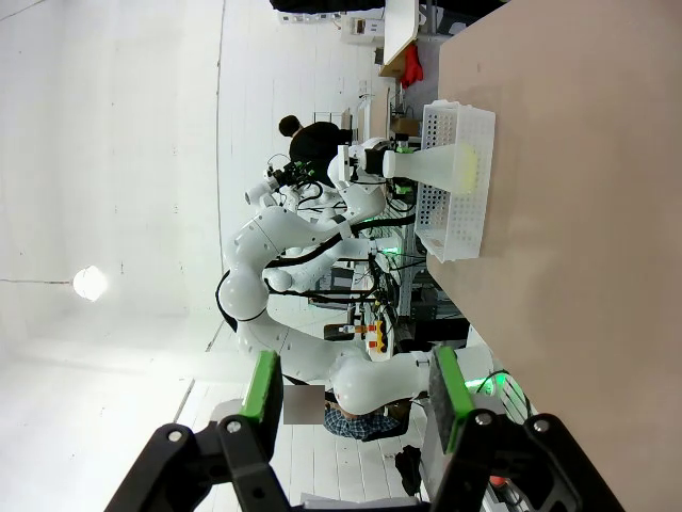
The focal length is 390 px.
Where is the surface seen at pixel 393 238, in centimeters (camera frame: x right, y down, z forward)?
(25.8, -12.0, 192.5)

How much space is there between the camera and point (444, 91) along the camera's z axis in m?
0.84

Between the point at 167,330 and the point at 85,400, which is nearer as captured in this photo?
the point at 85,400

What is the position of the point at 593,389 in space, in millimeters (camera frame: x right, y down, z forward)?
(282, 143, 355)

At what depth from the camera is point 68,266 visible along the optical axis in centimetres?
400.9

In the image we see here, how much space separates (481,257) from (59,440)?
12.574ft

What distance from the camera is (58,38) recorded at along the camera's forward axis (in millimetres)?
3133

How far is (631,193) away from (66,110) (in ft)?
16.53

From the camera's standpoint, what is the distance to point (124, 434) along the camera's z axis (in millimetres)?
2886

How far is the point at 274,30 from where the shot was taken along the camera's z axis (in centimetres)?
374.4

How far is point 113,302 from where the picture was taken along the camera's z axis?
4.32 meters

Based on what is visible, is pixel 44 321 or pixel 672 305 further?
pixel 44 321

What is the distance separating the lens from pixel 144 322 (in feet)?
15.05

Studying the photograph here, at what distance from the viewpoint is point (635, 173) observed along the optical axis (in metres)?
0.30

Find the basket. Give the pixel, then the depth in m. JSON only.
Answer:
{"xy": [459, 229], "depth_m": 0.664}

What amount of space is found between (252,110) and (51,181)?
261.6cm

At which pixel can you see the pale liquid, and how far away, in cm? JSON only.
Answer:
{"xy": [466, 165], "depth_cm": 62.0}

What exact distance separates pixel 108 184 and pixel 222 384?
2642mm
